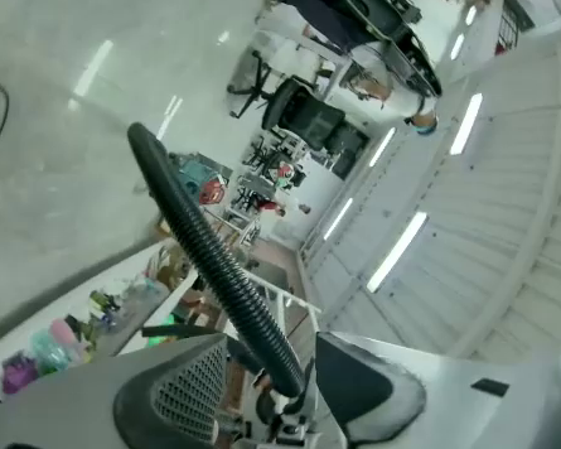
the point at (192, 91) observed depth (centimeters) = 108.7
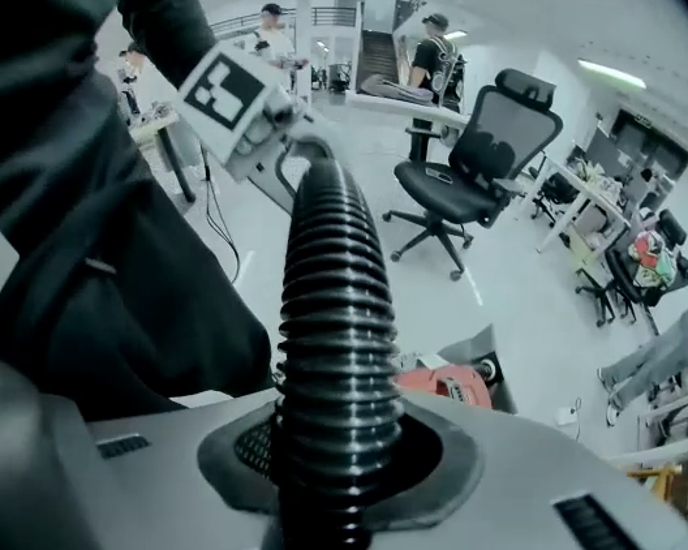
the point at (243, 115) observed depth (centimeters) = 13.2
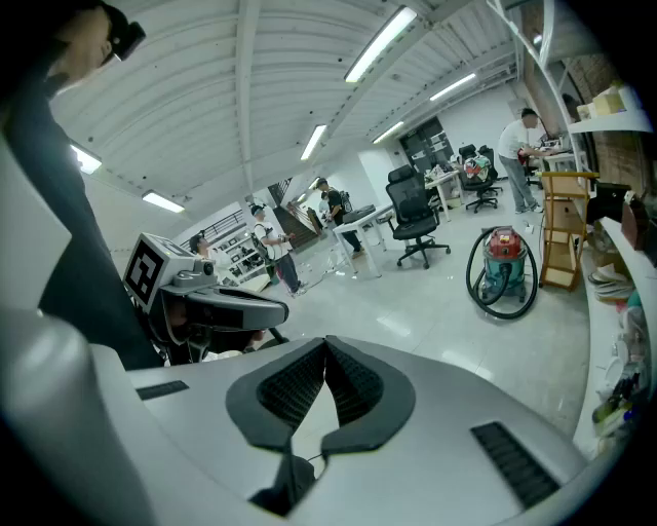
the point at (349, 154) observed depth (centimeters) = 454.9
